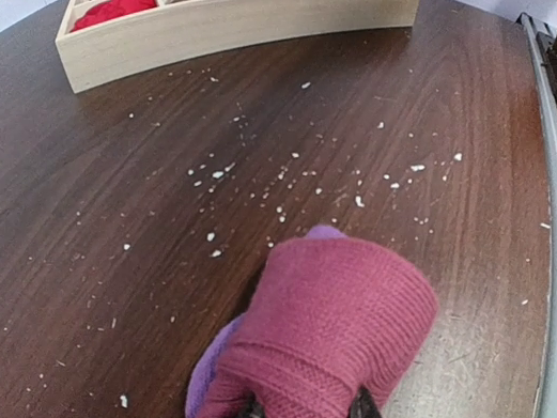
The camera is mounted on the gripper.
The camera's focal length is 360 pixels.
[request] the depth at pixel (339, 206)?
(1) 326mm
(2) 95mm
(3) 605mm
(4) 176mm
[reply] (4) 176mm
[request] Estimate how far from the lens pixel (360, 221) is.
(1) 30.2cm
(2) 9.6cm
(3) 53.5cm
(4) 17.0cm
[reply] (4) 17.0cm
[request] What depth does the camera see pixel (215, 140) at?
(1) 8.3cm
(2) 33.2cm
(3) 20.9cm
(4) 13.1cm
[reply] (3) 20.9cm
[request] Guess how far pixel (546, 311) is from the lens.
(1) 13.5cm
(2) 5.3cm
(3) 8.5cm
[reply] (1) 13.5cm
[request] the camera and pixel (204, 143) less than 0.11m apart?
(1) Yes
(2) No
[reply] (2) No
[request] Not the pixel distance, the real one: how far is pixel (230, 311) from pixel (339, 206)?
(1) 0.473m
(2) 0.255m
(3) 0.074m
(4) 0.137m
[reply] (3) 0.074m
